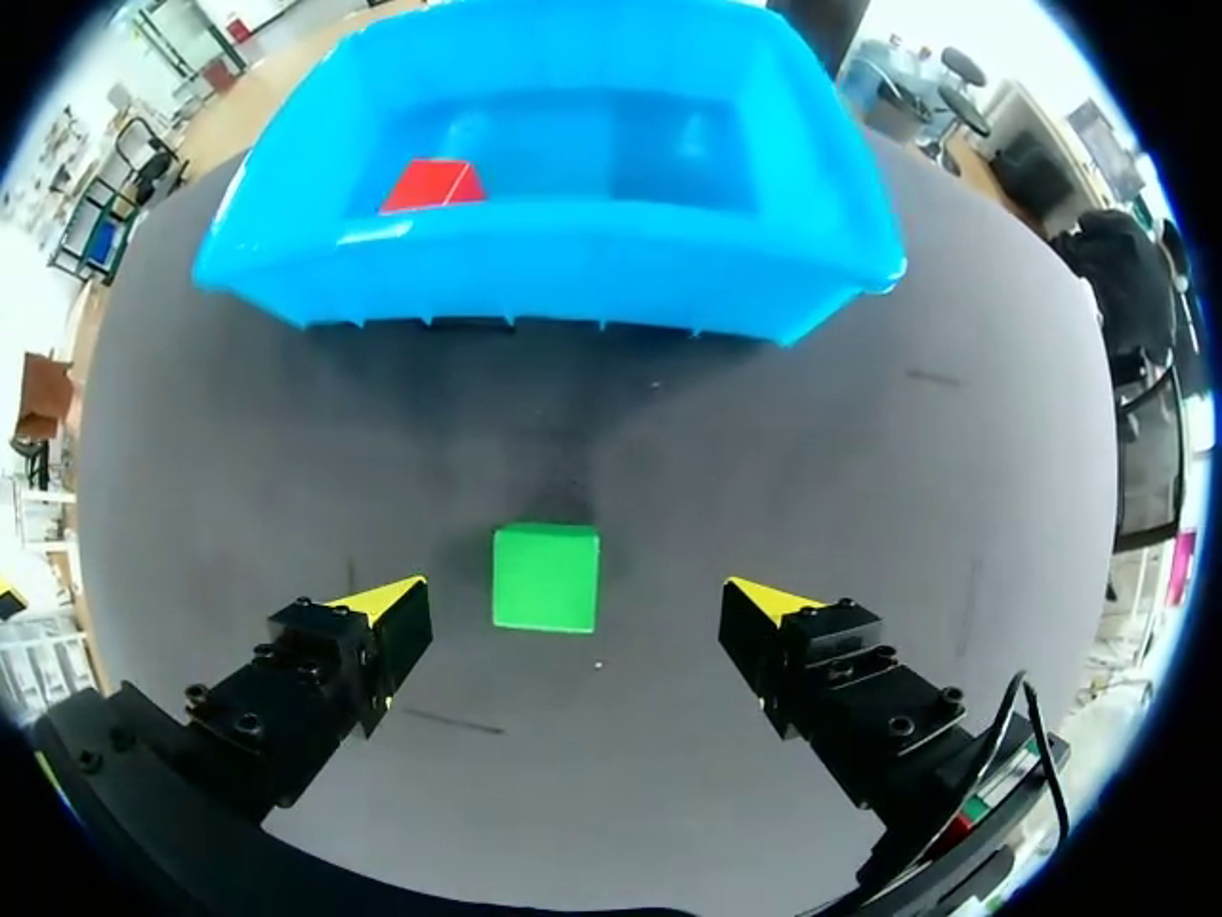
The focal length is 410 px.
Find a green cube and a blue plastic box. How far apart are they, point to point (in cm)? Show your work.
Green cube: at (547, 579), depth ≈ 11.1 cm
Blue plastic box: at (554, 268), depth ≈ 10.4 cm
Offset in the image plane ≈ 8.7 cm
Depth offset = 11.1 - 10.4 = 0.7 cm
Distance = √(offset in the image plane² + depth offset²) = √(8.7² + 0.7²) = 8.7 cm
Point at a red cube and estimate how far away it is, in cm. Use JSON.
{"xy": [434, 188], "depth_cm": 12.2}
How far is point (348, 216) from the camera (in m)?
0.154
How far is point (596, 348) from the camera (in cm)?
14.6
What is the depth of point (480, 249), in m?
0.093
